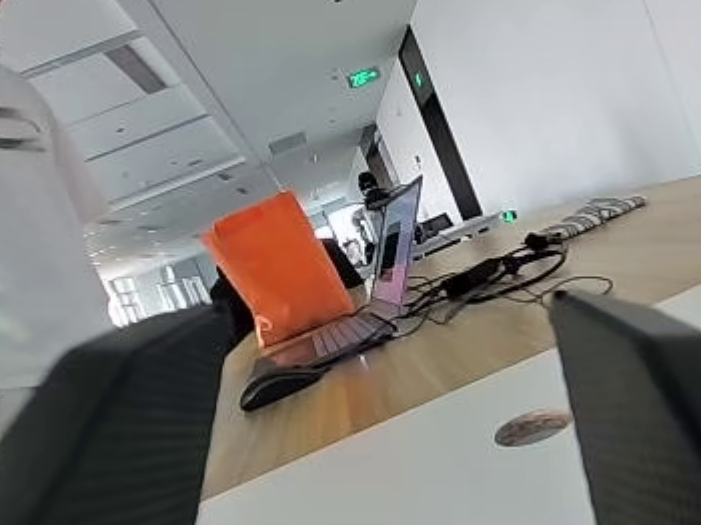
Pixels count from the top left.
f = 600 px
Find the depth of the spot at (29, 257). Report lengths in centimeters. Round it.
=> 90 cm
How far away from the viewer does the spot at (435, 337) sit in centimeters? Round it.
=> 86 cm
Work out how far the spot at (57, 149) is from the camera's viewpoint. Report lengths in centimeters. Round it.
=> 101 cm
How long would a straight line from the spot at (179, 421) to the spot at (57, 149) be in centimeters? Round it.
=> 106 cm
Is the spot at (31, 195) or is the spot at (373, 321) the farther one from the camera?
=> the spot at (373, 321)
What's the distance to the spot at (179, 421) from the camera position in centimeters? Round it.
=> 8 cm
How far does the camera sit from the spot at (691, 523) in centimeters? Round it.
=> 6 cm
